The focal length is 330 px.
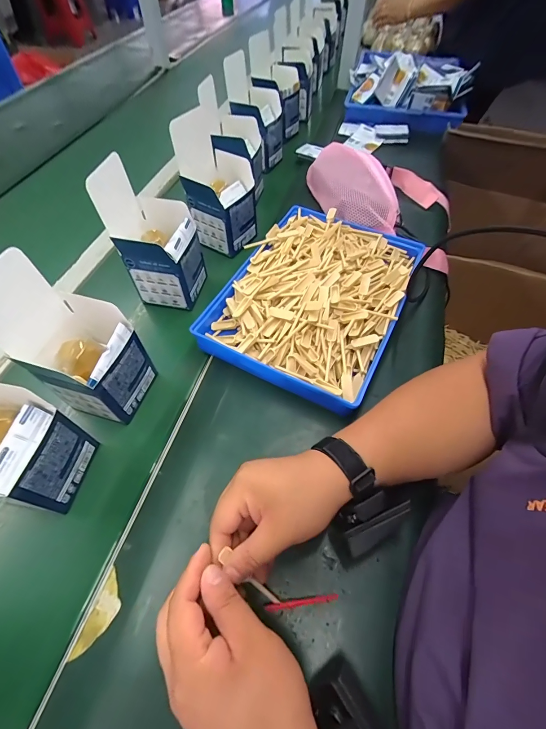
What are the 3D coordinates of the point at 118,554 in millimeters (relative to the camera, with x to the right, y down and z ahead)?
(-151, 186, 322)

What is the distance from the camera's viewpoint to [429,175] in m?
0.879

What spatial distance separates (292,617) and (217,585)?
0.333ft

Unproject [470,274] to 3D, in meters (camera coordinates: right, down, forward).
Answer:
(0.492, -0.224, 0.816)

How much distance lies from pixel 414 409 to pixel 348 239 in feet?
1.023

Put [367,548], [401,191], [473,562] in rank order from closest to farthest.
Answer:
[473,562], [367,548], [401,191]

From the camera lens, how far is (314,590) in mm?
312

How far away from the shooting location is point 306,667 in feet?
0.903

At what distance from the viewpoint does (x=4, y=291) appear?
30.3 centimetres

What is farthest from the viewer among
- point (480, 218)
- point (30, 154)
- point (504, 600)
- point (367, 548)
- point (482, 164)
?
point (480, 218)

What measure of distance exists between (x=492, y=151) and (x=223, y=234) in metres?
0.674

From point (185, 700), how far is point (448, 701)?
0.571ft

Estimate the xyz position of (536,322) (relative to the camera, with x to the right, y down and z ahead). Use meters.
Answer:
(0.724, -0.116, 0.900)

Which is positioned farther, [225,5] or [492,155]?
[225,5]

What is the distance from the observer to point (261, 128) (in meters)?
0.636

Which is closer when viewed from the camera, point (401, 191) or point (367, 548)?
point (367, 548)

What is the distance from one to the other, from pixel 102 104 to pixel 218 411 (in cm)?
117.9

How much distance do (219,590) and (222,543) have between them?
3.4 cm

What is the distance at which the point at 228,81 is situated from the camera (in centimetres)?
62.7

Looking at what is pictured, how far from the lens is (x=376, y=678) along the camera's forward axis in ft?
0.898

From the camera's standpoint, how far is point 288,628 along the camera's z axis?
29.3cm

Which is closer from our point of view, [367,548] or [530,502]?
[530,502]

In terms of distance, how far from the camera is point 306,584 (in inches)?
12.40
